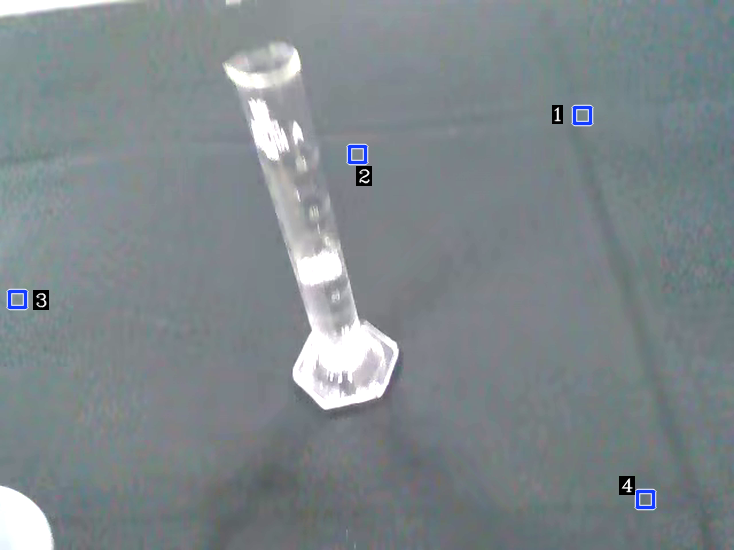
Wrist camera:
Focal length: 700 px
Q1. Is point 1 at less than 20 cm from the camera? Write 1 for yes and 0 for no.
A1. 0

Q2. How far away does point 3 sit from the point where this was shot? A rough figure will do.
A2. Roughly 49 cm.

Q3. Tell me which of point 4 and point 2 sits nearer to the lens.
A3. Point 4.

